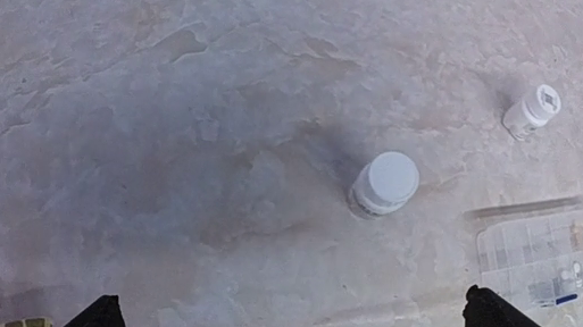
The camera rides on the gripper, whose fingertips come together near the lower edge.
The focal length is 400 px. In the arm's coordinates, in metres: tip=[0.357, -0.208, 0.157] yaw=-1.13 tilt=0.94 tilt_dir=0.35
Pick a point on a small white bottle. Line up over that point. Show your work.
Small white bottle: at (540, 103)
Spot straight below the gripper: (263, 316)
Gap right in the picture: about 0.201 m
Gap up in the picture: about 0.131 m
Picture right, in the arm's axes = (cos(yaw), sin(yaw)) = (cos(-1.13), sin(-1.13)) = (0.427, -0.904)
Picture up, in the arm's axes = (-sin(yaw), cos(yaw)) = (0.904, 0.427)
Move = gap right * picture right + gap up * picture up = 0.201 * (0.427, -0.904) + 0.131 * (0.904, 0.427) = (0.204, -0.126) m
New position = tip + move = (0.357, -0.208) + (0.204, -0.126) = (0.561, -0.334) m
Distance to move = sqrt(0.204^2 + (-0.126)^2) = 0.240 m
Lined up before the move (within 0.02 m)? 0.240 >= 0.02, so no
